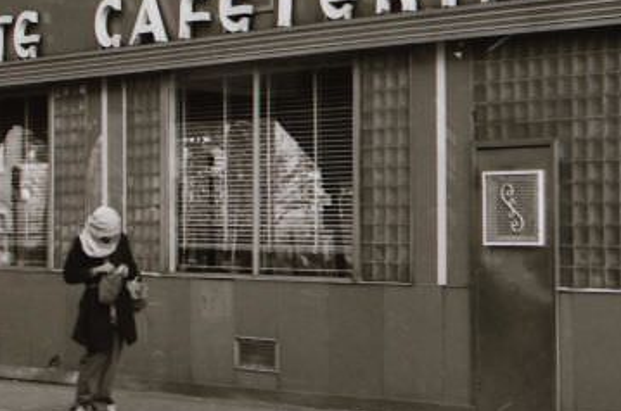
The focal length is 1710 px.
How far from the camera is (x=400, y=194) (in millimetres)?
13308

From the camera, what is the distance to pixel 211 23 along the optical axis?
48.9 feet

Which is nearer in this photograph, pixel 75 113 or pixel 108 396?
pixel 108 396

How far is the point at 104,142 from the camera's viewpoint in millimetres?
16293

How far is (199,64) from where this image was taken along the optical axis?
1488 cm

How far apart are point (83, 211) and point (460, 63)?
5199 millimetres

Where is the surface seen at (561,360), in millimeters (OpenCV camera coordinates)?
(1767, 1090, 12055)

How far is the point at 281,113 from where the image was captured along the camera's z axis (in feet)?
47.4

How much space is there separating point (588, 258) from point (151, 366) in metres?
5.18

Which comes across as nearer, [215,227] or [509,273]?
[509,273]

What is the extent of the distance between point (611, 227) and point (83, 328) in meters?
4.07

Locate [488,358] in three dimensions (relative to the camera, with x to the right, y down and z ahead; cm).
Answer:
(131, 112, 1257)

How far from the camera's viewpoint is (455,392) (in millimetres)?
12837

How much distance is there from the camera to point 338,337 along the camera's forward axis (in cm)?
1379

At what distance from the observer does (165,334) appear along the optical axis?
15.5 m

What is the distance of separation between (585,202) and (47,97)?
696 centimetres

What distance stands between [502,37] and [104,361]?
3.89 meters

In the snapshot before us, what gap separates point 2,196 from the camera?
17726 millimetres

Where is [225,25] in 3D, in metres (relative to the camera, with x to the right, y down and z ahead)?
(-0.73, -1.56, 14.70)

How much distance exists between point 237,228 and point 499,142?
126 inches

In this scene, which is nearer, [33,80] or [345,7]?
[345,7]
